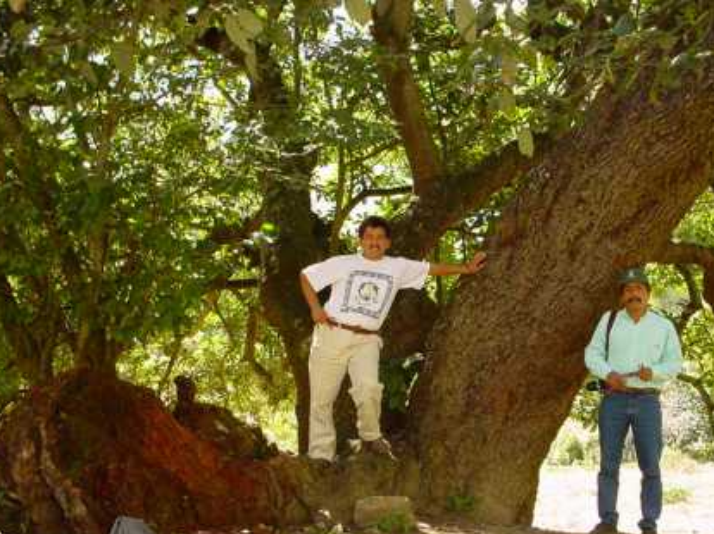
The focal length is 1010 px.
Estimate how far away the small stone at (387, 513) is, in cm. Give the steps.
Edge pixels: (353, 512), (413, 510)
Physical size ≈ 35.8 cm
Apparent size = √((413 - 353)² + (512 - 510)²) = 60 px
Distance = focal length × physical size / apparent size = 1010 × 35.8 / 60 = 602.6 cm
